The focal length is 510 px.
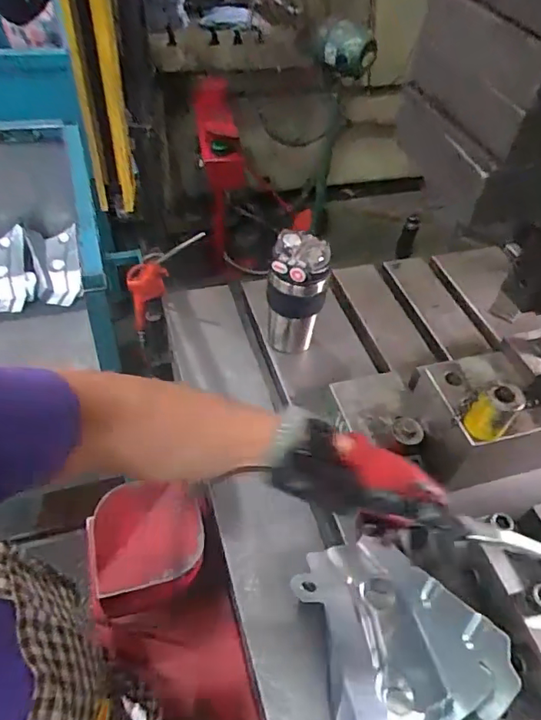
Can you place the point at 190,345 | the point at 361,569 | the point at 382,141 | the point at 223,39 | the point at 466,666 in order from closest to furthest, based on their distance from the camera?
the point at 466,666
the point at 361,569
the point at 190,345
the point at 223,39
the point at 382,141

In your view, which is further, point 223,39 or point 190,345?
point 223,39

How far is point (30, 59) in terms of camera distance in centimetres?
120.4

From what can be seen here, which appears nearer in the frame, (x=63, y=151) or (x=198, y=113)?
(x=63, y=151)

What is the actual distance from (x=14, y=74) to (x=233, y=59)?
0.657 meters

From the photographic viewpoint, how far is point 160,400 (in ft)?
1.301

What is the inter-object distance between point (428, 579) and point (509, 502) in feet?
0.588

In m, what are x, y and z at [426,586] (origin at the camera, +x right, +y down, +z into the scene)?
(0.152, 0.221, 0.501)

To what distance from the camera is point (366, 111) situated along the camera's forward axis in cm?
185.7

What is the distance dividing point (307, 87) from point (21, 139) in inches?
34.98

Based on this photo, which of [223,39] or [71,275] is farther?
[223,39]

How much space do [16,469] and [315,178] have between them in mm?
1965

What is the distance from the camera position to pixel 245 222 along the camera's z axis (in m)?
2.187

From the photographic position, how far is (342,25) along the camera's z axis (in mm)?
1289

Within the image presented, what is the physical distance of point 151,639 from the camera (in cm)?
57.1

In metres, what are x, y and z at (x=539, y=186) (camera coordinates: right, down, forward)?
(0.114, -0.074, 0.218)

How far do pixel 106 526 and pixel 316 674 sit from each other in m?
0.266

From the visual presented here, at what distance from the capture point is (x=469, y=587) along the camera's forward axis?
0.518 m

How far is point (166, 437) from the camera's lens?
400 mm

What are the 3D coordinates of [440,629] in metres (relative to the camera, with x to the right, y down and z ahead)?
(0.161, 0.256, 0.486)

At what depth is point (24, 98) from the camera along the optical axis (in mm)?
1241

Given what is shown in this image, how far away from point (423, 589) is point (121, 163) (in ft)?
2.113

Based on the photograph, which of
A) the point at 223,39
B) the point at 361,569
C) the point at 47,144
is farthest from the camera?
the point at 223,39
